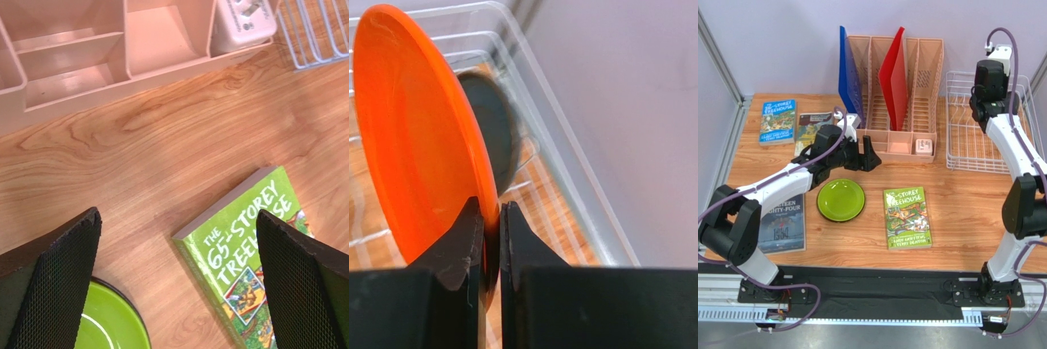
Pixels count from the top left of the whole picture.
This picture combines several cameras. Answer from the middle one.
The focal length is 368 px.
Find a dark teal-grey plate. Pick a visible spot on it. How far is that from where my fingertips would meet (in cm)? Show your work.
Where the fingertips would meet: pixel (493, 209), depth ≈ 14.9 cm
Dark teal-grey plate: pixel (495, 125), depth ≈ 36.4 cm
Forward = object depth − fingertip depth = 36.4 − 14.9 = 21.5 cm
Right of the fingertips ≈ 0.1 cm
Down from the fingertips ≈ -5.8 cm
Total distance = √(forward² + right² + down²) = √(21.5² + 0.1² + (-5.8)²) = 22.3 cm
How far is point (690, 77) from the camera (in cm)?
32.9
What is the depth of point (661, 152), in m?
0.377
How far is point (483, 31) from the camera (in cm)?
46.9
